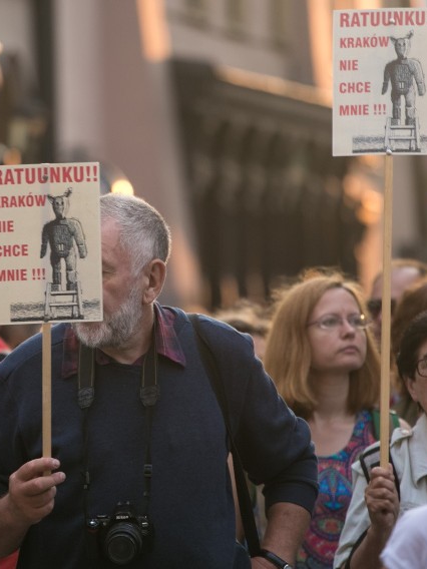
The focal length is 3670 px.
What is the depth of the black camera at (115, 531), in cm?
963.3
